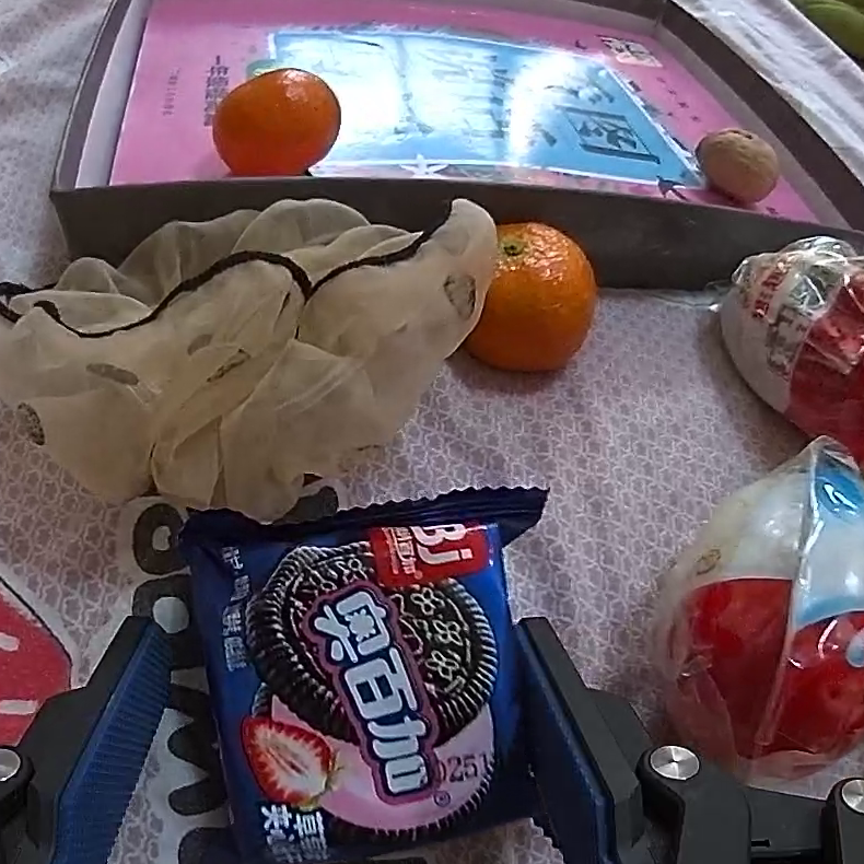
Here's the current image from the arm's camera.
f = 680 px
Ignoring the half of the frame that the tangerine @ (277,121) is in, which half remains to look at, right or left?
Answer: right
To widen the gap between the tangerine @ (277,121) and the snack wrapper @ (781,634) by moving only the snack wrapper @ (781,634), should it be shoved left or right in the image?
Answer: right
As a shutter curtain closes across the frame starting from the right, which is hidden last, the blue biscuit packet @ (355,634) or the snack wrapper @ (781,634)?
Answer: the blue biscuit packet
